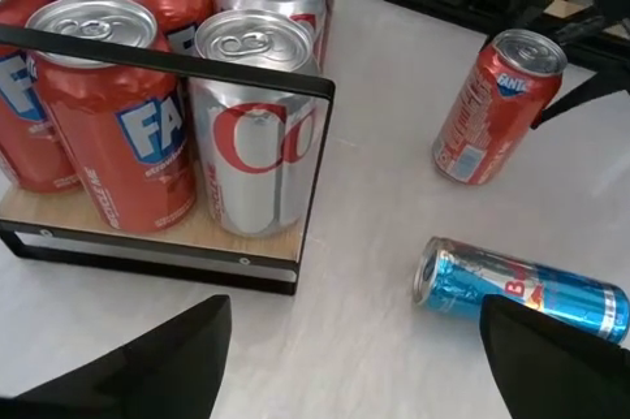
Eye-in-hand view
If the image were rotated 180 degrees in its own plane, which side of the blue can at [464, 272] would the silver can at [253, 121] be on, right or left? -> Right.
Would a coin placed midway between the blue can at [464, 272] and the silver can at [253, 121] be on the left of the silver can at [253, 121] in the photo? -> No.
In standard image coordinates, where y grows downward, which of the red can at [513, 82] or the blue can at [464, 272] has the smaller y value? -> The red can.
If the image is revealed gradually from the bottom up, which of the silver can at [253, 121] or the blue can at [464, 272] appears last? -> The silver can.
